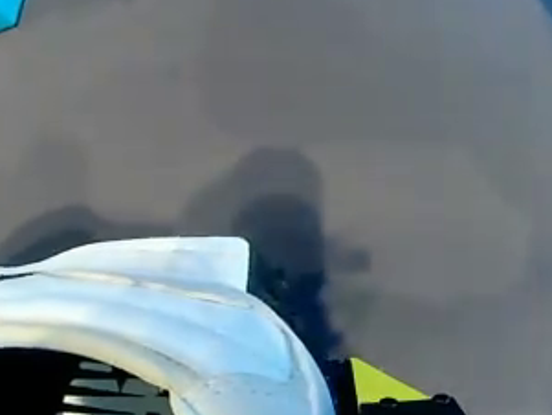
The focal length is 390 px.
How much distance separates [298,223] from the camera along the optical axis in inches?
11.81

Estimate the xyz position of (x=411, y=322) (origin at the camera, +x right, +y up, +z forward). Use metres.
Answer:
(0.110, -0.095, 0.295)

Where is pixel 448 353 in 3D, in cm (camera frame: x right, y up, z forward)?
(14.5, -12.6, 29.3)

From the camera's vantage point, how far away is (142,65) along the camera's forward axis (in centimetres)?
30.8

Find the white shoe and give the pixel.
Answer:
(182, 316)

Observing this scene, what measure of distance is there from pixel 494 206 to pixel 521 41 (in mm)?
182

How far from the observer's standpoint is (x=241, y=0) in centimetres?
31.3

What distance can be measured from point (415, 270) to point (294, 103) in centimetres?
16.8

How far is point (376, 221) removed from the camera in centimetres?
30.0

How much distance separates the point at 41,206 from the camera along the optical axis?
30.0 cm

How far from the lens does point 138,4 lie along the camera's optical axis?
12.31 inches

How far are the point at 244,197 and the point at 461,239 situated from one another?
183 mm

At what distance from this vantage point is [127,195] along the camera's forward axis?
30.1 cm

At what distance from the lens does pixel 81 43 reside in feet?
1.02

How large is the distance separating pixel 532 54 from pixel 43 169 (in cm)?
48.6
